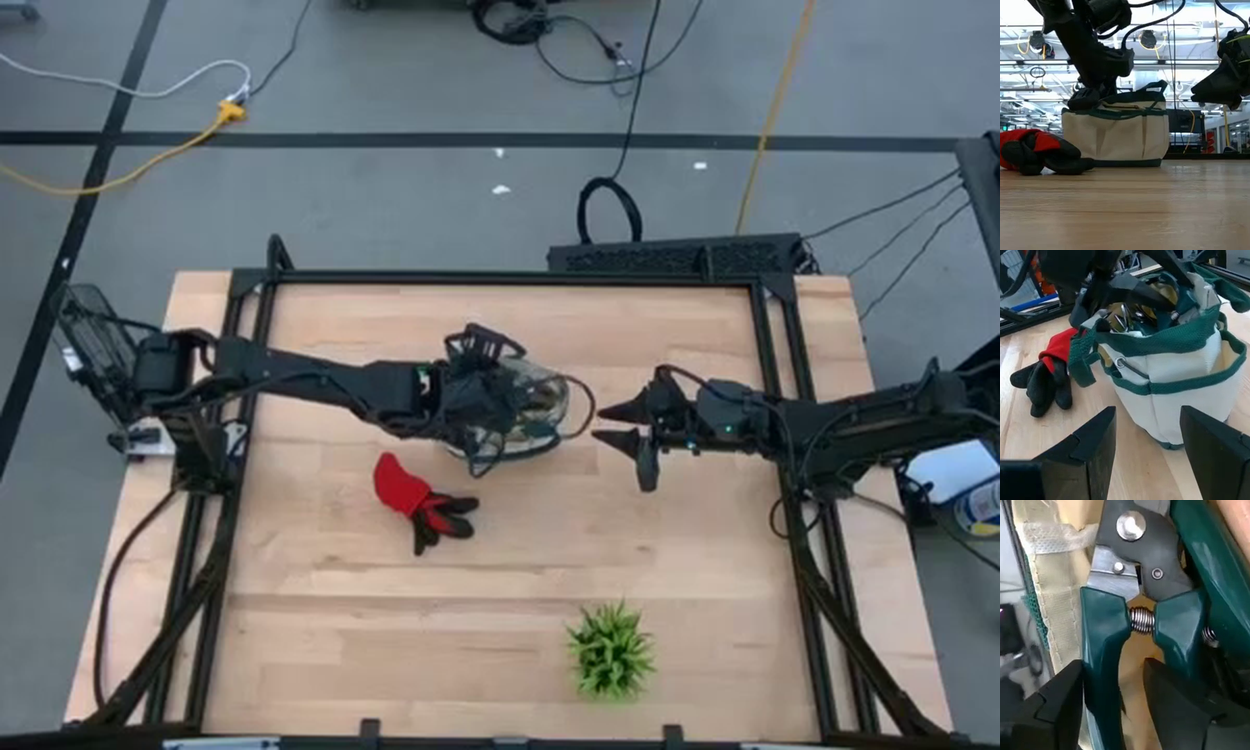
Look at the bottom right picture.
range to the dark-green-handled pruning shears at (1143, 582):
10 cm
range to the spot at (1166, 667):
10 cm
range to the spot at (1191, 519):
9 cm
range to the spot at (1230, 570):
9 cm
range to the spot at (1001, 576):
232 cm
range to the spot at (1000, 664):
233 cm
